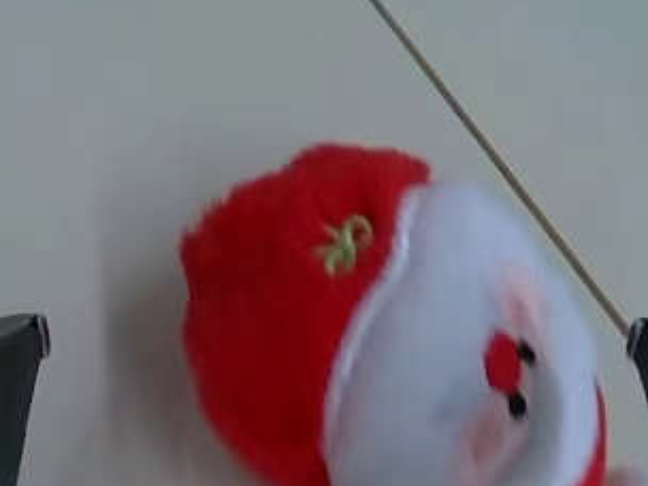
How much is the distance from point (x=88, y=440) to the red-and-white plush toy at pixel (x=408, y=367)?

They're about 2.2 inches apart.

How far back from the lens is the red-and-white plush toy at pixel (x=408, y=367)?

About 5.0 inches.

Please report the distance between the lens and point (x=263, y=184).

Depth: 5.6 inches.

distance from camera to point (x=124, y=276)?

About 6.0 inches from the camera.

